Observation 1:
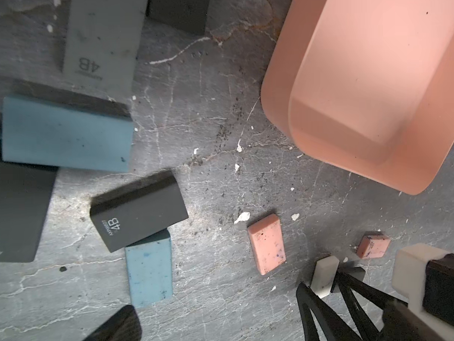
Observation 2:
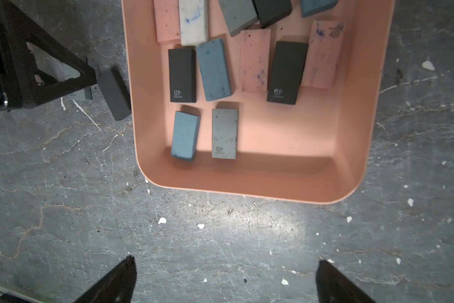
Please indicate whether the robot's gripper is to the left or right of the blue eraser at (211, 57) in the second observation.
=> Right
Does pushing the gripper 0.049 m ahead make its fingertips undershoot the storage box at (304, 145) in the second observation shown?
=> Yes
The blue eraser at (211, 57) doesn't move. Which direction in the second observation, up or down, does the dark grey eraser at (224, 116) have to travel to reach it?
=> Up
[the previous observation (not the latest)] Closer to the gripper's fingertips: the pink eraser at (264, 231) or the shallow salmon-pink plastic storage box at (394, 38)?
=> The pink eraser
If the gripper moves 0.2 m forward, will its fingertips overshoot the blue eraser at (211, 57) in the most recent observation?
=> Yes
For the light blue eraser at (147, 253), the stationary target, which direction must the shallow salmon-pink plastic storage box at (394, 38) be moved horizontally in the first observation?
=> Left
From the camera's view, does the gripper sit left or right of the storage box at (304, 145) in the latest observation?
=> Left
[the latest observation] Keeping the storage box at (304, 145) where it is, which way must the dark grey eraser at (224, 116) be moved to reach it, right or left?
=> Right
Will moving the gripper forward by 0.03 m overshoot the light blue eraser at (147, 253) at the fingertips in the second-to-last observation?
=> No
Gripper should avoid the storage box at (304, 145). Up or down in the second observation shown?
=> Down
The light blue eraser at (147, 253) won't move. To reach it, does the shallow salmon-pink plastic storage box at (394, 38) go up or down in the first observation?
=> Down
